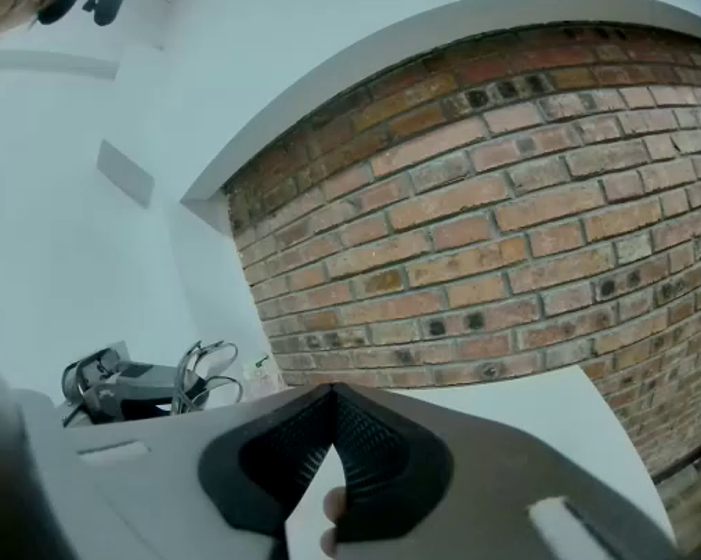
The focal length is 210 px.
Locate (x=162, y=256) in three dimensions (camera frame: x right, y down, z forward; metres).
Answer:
(-0.526, -0.068, 0.459)

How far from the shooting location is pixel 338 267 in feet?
1.59

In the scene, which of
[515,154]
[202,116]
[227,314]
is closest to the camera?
[515,154]

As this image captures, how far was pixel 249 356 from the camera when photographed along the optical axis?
23.47 inches

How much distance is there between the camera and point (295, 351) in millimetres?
598

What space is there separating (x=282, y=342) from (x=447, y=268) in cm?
50.8

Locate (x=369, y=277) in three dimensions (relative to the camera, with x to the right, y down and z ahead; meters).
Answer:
(0.042, -0.006, 0.455)

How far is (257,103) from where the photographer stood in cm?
31.6

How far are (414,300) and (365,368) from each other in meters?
0.22

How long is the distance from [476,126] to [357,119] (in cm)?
24.9

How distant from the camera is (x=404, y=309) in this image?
43.6 centimetres

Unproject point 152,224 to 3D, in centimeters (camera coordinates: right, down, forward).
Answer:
(-56.2, -16.1, 44.4)

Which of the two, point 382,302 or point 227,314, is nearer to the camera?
point 382,302

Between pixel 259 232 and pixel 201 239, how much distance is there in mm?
193

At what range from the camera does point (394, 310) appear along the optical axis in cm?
44.6

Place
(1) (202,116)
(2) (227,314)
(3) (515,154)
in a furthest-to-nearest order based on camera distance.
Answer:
(2) (227,314), (1) (202,116), (3) (515,154)

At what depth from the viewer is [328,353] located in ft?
1.78

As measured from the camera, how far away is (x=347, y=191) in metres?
0.44

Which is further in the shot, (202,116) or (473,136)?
(202,116)

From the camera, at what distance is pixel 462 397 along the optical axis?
372 millimetres

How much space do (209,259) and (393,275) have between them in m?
0.54

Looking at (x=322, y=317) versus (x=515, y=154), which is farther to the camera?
(x=322, y=317)

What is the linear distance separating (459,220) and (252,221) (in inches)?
21.76
